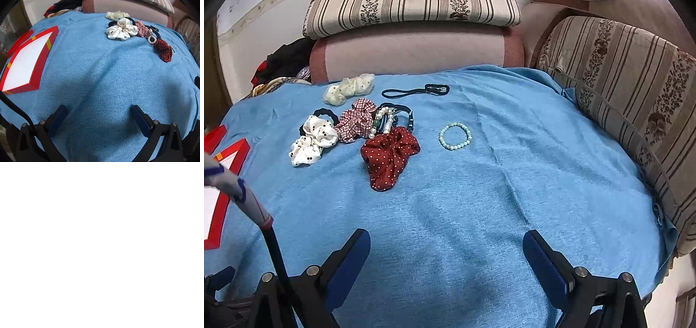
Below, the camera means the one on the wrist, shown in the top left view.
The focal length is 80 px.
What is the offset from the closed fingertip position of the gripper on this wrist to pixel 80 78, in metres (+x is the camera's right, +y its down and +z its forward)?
(-0.033, -0.044, 0.000)

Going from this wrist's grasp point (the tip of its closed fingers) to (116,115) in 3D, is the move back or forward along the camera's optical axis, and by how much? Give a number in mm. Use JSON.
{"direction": "back", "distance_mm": 28}

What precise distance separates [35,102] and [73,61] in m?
0.117

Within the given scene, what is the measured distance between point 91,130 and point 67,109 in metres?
0.048

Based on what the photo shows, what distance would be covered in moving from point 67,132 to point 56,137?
2.5 centimetres

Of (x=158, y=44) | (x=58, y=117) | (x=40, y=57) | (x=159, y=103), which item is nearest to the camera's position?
(x=58, y=117)

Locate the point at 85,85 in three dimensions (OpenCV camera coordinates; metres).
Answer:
(-0.023, 0.003, 0.124)

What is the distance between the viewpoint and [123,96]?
0.115m

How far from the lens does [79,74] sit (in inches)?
5.29

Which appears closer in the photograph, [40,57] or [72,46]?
[40,57]

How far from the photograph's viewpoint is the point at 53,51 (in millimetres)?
173

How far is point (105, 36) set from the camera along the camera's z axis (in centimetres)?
19.2

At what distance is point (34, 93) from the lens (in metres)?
0.118

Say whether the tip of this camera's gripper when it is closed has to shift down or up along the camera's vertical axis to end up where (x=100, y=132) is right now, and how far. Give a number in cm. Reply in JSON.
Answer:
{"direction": "down", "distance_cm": 3.5}

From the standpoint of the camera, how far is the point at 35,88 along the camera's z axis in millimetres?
114

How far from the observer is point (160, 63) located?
0.491ft

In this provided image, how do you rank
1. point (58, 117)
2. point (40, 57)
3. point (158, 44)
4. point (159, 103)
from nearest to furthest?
1. point (58, 117)
2. point (159, 103)
3. point (40, 57)
4. point (158, 44)

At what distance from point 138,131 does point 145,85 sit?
3.17 inches

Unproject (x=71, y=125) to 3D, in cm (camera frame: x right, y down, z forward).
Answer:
(-4.2, 6.3, 9.6)

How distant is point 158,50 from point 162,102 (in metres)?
0.164

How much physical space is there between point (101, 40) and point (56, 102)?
0.182 metres

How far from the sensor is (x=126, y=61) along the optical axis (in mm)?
148

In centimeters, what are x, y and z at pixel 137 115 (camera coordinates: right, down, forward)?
(5.0, 4.2, 8.6)

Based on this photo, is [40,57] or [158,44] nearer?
[40,57]

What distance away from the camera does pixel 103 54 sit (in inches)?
6.09

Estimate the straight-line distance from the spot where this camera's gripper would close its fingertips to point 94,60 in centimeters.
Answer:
8.4

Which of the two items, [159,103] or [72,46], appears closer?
[159,103]
